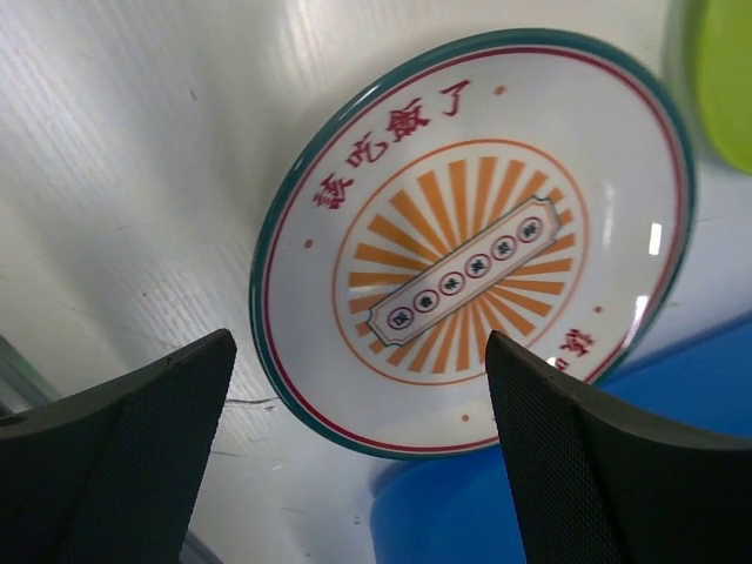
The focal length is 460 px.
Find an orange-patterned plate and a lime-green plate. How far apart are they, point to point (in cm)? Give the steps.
Orange-patterned plate: pixel (502, 187), depth: about 19.5 cm
Lime-green plate: pixel (724, 46), depth: about 18.7 cm
Offset across the image: about 10.6 cm
Depth offset = 19.5 - 18.7 = 0.8 cm
Distance = sqrt(offset across the image^2 + depth offset^2) = sqrt(10.6^2 + 0.8^2) = 10.6 cm
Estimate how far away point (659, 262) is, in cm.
23.0
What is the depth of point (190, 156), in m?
0.16
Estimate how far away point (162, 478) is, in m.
0.10
